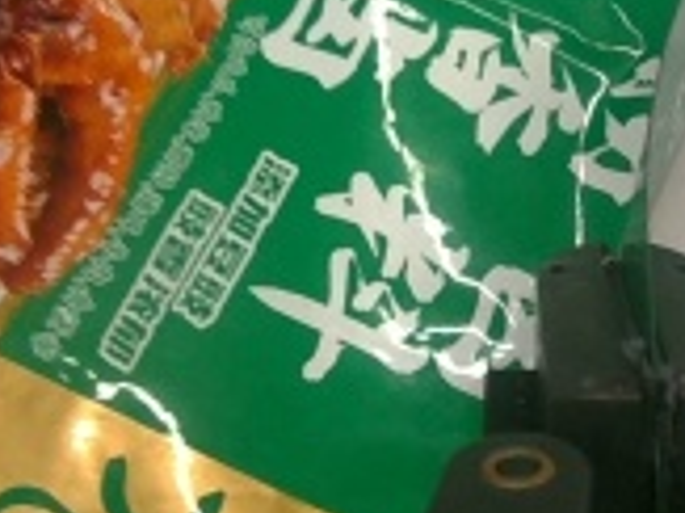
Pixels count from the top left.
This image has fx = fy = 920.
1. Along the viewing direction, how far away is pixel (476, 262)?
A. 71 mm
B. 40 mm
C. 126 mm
C
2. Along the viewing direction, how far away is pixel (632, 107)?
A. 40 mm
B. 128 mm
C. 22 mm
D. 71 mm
B
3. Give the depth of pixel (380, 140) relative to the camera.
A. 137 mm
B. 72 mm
A
